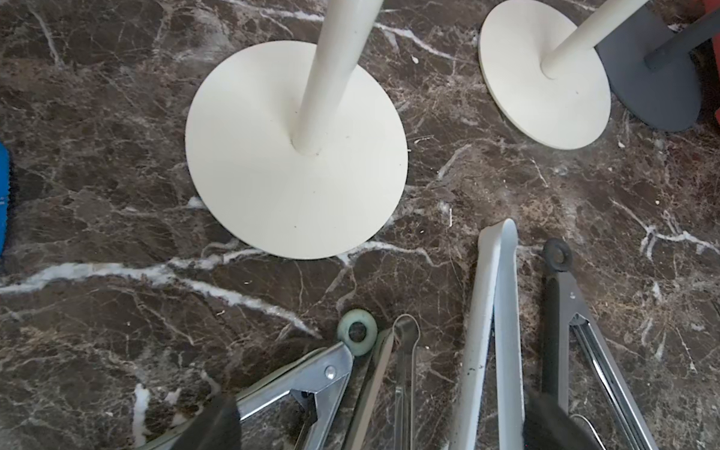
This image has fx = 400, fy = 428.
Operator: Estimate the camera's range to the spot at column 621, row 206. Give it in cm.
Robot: 33.2 cm
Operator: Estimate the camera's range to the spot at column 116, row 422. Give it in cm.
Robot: 20.3 cm
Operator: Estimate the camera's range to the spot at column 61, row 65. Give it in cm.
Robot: 22.8 cm
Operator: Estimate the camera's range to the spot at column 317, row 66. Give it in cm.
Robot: 17.8 cm
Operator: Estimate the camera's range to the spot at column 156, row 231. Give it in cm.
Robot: 22.4 cm
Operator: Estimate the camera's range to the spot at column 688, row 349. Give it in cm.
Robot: 31.7 cm
